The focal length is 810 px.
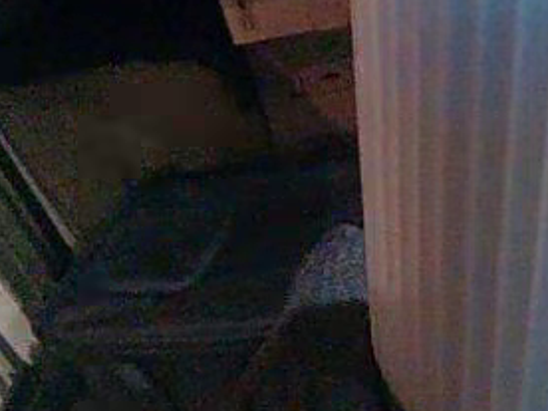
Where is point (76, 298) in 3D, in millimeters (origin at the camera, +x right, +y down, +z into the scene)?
(-237, 111, 1027)

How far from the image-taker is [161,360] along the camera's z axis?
3.050ft

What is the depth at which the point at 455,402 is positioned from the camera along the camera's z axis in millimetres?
61

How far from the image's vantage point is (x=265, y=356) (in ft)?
0.246

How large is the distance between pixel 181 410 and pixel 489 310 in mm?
960

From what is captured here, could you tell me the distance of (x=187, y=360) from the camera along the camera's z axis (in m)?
0.917

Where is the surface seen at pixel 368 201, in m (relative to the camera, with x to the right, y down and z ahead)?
(0.007, 0.000, 0.059)

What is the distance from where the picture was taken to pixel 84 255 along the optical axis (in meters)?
1.095

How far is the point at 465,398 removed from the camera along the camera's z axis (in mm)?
61

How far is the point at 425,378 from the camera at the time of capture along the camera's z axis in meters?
0.062

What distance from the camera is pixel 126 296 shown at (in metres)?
0.998

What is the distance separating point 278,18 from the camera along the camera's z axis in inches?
40.02

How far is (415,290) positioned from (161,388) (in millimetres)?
933

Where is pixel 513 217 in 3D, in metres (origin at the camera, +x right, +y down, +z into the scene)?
(0.016, 0.001, 0.051)
